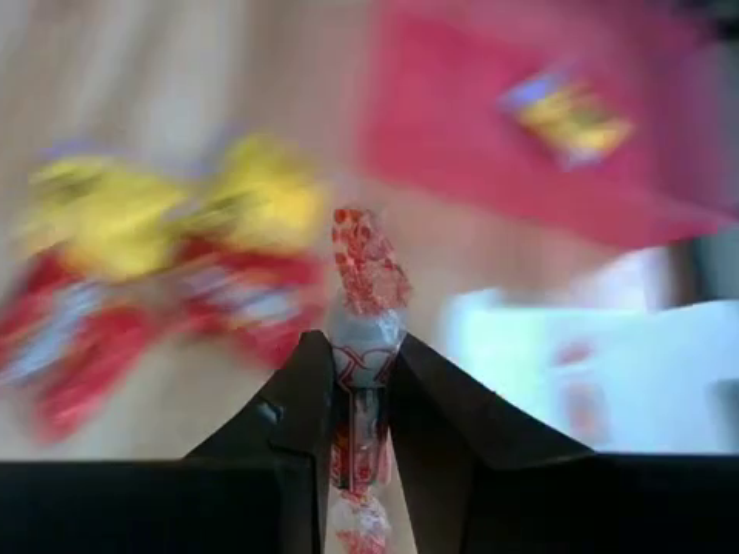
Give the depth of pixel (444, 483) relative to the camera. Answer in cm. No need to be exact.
7 cm.
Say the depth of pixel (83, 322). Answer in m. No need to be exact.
Maybe 0.23 m.
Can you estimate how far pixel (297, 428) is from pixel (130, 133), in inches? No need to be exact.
11 in or so.
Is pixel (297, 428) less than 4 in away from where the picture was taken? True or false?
True
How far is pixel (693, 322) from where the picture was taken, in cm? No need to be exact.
About 30 cm.
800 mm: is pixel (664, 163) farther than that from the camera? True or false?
False
